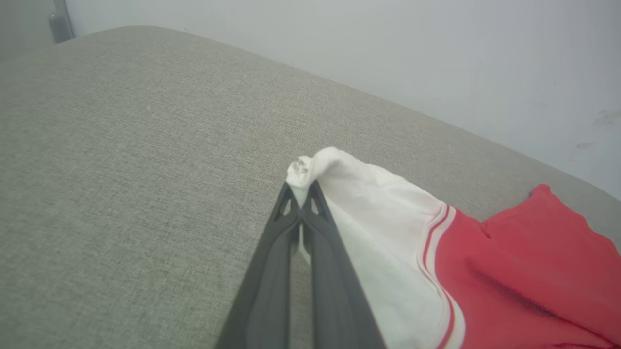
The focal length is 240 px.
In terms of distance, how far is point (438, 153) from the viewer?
0.313m

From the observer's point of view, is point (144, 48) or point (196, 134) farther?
point (144, 48)

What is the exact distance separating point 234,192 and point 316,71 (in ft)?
1.647

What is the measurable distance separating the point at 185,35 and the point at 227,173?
339mm

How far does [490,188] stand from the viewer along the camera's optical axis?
290 mm

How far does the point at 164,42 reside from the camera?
1.132 ft

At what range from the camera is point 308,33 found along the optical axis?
0.551 meters

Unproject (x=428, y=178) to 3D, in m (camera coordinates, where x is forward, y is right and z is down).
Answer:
(0.266, 0.135, 0.012)

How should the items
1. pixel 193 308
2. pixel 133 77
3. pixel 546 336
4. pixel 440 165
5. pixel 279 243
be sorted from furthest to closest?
pixel 440 165 > pixel 133 77 > pixel 546 336 > pixel 193 308 > pixel 279 243

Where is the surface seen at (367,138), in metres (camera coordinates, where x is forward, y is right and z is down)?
(0.288, 0.072, -0.035)

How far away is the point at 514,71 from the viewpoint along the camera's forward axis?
0.536 meters

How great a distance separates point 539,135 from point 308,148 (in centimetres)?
75.1

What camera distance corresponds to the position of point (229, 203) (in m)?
0.175

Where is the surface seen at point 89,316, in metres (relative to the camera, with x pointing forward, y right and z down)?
(0.116, -0.114, 0.078)

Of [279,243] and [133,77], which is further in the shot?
[133,77]

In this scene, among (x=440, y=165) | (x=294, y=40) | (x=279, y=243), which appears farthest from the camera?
(x=294, y=40)

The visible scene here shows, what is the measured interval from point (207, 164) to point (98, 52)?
24.3 cm

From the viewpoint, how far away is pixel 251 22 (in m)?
0.553

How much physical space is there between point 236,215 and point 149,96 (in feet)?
0.549

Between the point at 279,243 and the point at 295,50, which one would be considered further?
the point at 295,50

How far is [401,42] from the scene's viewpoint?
0.536 m

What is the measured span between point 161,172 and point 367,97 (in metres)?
0.333

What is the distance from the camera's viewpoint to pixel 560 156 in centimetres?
65.7
